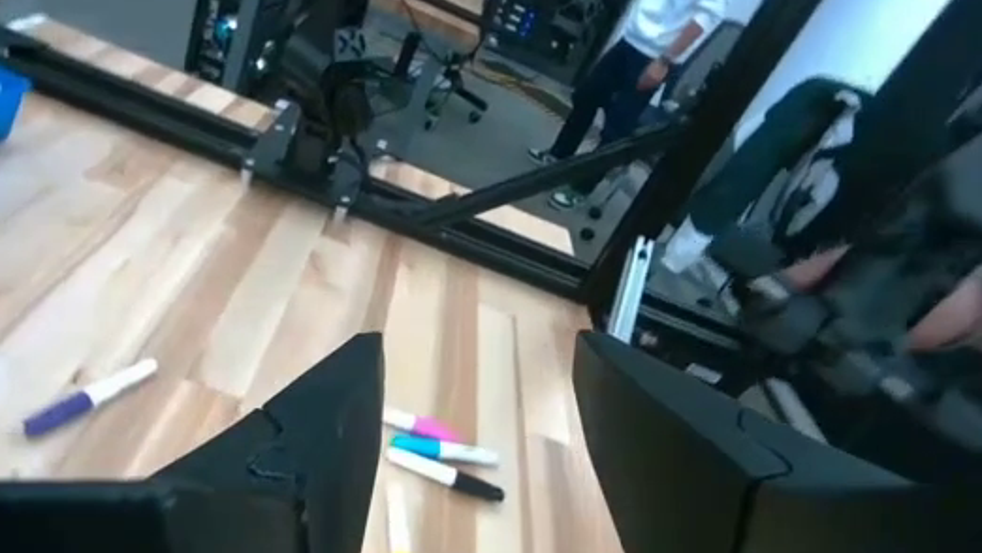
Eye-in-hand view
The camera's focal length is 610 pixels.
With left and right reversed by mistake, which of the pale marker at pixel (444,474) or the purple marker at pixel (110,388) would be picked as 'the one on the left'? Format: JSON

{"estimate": "the pale marker"}

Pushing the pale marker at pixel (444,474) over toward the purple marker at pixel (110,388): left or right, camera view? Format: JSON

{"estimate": "left"}

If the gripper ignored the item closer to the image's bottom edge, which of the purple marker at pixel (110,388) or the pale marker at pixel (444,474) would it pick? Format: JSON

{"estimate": "the purple marker"}

